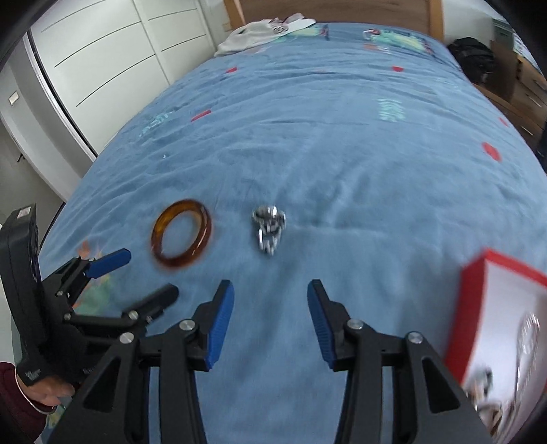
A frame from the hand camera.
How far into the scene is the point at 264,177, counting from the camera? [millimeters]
About 218 millimeters

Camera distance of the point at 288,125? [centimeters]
About 26.5 centimeters

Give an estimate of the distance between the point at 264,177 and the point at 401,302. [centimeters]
About 17.5 centimeters

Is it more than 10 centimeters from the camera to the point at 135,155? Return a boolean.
True

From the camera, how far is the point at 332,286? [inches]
About 5.7 inches

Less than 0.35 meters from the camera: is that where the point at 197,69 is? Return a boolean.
False

